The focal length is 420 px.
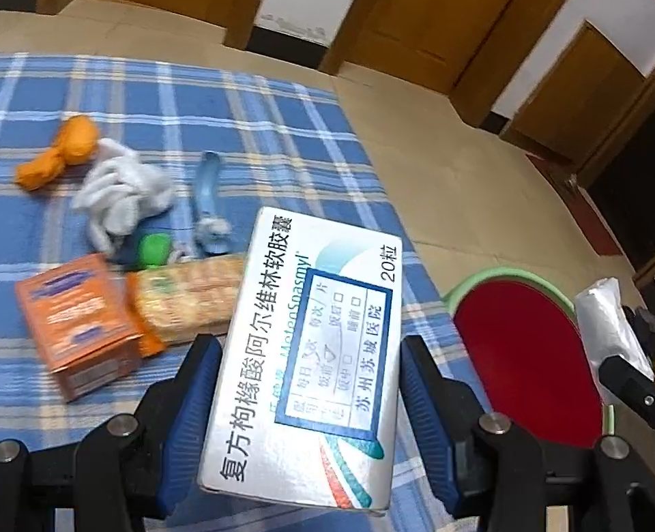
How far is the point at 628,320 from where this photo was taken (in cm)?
163.8

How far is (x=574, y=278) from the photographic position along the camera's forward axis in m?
1.641

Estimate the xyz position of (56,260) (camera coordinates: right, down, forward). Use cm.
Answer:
(-15.7, -0.1, 20.8)

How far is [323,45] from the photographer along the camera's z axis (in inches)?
66.05

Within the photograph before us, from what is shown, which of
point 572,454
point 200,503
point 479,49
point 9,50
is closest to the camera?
point 572,454

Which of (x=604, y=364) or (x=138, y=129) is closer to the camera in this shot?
(x=604, y=364)

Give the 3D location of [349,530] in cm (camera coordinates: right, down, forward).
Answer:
(1.2, 13.8, 18.7)

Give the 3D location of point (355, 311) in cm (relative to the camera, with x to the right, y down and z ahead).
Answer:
(0.8, 1.3, 12.2)

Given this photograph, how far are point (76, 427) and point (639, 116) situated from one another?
119.17 inches

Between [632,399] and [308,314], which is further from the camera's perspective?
[632,399]

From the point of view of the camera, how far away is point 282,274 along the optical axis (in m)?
0.124

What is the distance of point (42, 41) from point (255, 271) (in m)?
1.696

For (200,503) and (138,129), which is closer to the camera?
(200,503)

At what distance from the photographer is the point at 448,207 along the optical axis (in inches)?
59.69

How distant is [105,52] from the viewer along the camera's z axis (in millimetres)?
1250

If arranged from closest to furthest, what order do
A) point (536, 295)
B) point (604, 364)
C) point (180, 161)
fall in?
point (604, 364) < point (180, 161) < point (536, 295)

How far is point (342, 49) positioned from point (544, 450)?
193.1 centimetres

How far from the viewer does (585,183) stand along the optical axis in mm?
2467

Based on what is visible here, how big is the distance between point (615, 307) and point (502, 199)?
1.713 meters

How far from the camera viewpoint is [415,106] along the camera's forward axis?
196.1 centimetres

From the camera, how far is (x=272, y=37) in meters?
1.605

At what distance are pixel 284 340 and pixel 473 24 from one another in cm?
237.3

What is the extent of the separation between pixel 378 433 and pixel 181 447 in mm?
51
